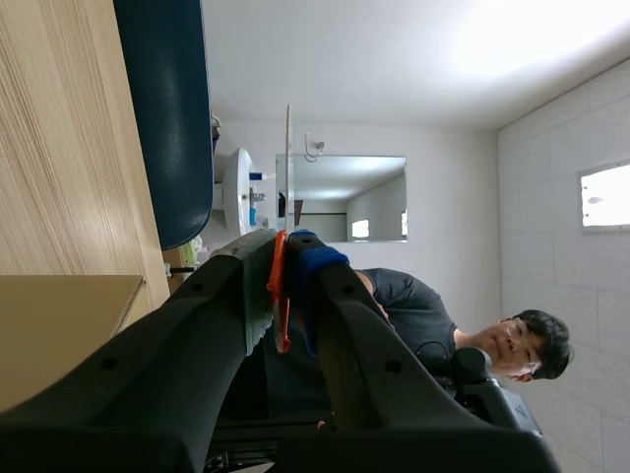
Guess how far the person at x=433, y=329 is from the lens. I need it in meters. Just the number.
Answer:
1.08
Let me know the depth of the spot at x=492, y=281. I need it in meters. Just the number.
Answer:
2.69
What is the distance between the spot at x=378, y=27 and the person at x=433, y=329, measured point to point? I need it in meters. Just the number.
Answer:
1.21
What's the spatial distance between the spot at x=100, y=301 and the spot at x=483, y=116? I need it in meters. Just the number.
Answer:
2.71
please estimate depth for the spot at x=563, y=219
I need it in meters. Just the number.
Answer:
2.14
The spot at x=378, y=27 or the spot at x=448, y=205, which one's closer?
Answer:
spot at x=378, y=27
